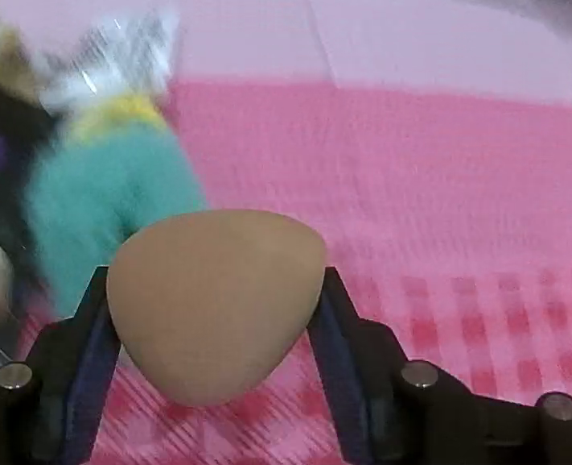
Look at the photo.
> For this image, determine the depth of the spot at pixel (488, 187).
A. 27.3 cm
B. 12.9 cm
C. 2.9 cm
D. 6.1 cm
A.
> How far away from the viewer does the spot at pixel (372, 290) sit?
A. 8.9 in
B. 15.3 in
A.
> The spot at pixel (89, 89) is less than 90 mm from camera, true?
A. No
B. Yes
A.
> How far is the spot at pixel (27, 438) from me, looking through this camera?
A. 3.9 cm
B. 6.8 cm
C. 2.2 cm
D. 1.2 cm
B.
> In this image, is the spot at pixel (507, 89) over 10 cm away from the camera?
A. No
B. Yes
B.
